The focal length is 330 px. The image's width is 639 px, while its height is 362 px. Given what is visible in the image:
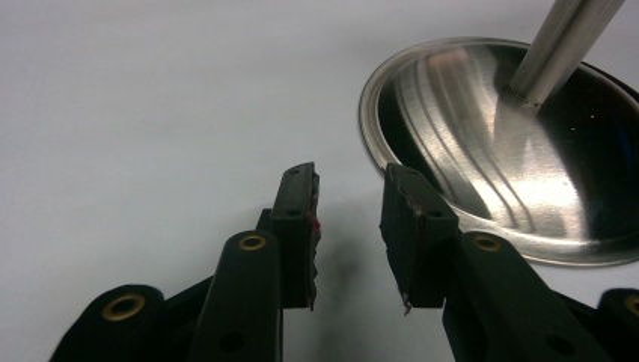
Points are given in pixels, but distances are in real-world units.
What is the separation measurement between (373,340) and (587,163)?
117mm

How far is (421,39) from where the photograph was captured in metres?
0.205

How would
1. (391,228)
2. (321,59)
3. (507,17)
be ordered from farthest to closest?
(507,17) → (321,59) → (391,228)

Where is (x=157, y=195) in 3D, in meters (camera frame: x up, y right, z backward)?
(-0.006, -0.067, -0.136)

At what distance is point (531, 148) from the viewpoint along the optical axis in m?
0.140

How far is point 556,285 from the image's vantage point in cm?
11.1

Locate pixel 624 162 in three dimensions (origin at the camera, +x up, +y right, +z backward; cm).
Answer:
(0.8, 13.0, -13.9)

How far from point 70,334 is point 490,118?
16.4cm

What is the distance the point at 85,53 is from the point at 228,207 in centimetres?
15.4

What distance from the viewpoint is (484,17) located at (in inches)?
8.72

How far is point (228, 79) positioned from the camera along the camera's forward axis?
0.182 metres

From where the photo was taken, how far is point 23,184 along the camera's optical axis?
5.48 inches

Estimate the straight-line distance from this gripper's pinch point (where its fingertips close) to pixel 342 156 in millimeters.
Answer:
39

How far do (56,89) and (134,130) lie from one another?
63mm

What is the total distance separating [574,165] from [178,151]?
0.568ft

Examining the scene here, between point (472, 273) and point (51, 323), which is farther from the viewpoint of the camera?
point (51, 323)

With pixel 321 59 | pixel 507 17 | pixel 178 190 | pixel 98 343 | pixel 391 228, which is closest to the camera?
pixel 98 343

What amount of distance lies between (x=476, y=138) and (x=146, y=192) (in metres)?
0.145

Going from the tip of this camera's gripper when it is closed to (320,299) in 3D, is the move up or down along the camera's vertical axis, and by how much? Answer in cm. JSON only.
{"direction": "down", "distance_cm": 3.8}

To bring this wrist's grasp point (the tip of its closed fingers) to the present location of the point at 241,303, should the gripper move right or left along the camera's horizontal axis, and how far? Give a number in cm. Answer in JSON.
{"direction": "left", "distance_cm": 2.2}

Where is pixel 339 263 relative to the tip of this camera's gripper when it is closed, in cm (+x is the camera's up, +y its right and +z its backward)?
(-2.7, -0.3, -0.6)

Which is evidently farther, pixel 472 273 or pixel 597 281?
pixel 597 281

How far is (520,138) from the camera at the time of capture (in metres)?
0.143

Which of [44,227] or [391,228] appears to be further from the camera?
[44,227]

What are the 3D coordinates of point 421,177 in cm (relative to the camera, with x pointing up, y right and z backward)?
(0.1, 2.7, -8.7)

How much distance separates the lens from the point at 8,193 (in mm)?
136

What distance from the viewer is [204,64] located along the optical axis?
0.191 meters
